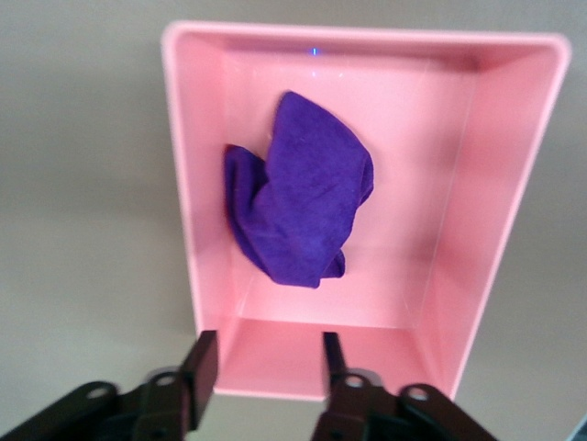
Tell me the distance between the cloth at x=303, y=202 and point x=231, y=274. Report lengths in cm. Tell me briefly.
Just about 14.3 cm.
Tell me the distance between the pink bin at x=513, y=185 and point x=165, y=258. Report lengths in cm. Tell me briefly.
Just about 34.7 cm.
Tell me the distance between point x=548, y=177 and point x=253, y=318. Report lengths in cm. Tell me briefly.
Just about 34.8 cm.
